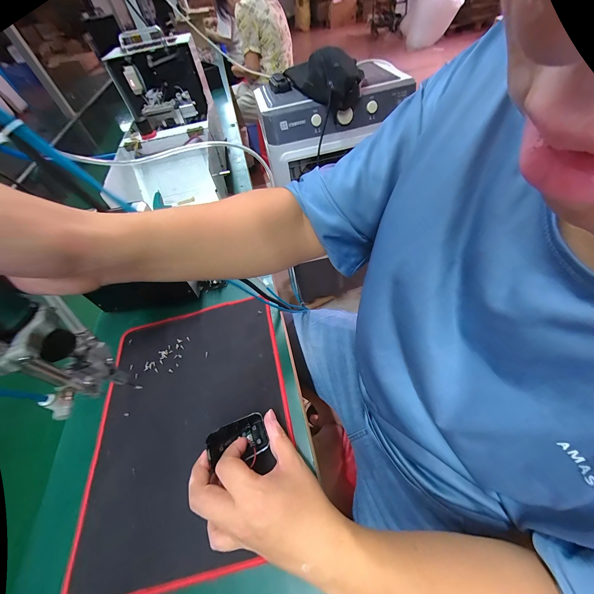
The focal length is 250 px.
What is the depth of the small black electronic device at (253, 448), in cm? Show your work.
Edge pixels: (206, 450), (268, 438)
Real size ≈ 7.6 cm
Size in the image = √((268 - 206)² + (450 - 438)²) = 63 px
Distance from the camera = focal length · real size / size in the image = 250 · 7.6 / 63 = 30.2 cm
